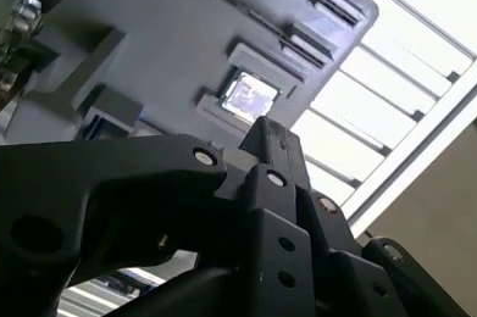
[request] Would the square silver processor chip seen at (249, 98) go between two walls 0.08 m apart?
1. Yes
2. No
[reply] 1.
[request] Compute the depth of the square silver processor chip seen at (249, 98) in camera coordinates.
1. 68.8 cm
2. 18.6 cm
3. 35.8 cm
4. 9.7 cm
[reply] 3.
